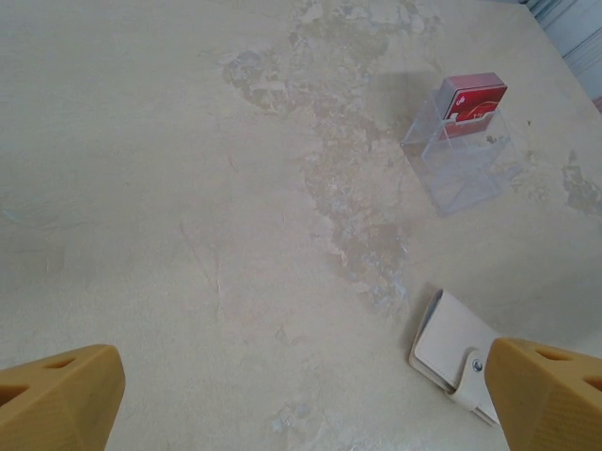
**Tell me the distance from the camera to pixel (x=150, y=260).
A) 270 mm
B) 129 mm**
A) 270 mm

**Is it the case that pixel (x=573, y=424) lies farther from the camera than pixel (x=411, y=14)?
A) No
B) Yes**
A) No

**Give me the depth of pixel (x=503, y=303).
A) 382 mm
B) 629 mm**
A) 382 mm

**Give the depth of pixel (x=274, y=274) relative to the camera.
A) 2158 mm
B) 582 mm
C) 302 mm
D) 1120 mm**
C) 302 mm

**Measure the straight-line distance from pixel (x=150, y=260) to pixel (x=411, y=14).
A) 507 mm
B) 872 mm**
A) 507 mm

**How far back from the lens is pixel (x=452, y=360)?
A) 842 mm
B) 307 mm
C) 508 mm**
B) 307 mm

**Pixel (x=281, y=308) closer than 200 mm to the lens?
A) Yes
B) No**
B) No

